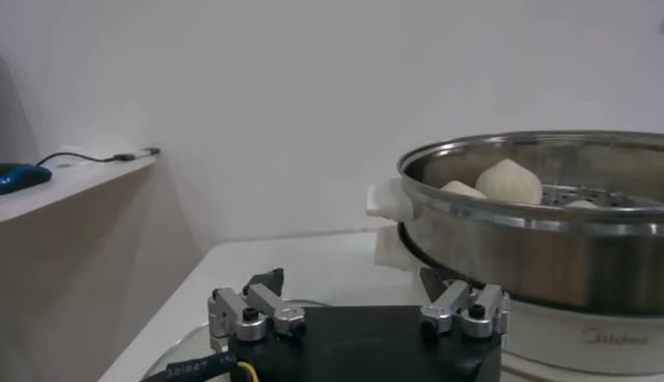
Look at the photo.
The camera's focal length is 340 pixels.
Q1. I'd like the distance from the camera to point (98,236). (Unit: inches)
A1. 31.8 inches

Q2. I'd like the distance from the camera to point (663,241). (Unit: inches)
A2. 8.0 inches

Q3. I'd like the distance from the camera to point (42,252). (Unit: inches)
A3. 32.7 inches

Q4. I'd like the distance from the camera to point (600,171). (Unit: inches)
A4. 15.8 inches

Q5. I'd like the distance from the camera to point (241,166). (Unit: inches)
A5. 28.5 inches

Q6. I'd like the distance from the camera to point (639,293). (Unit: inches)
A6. 8.4 inches

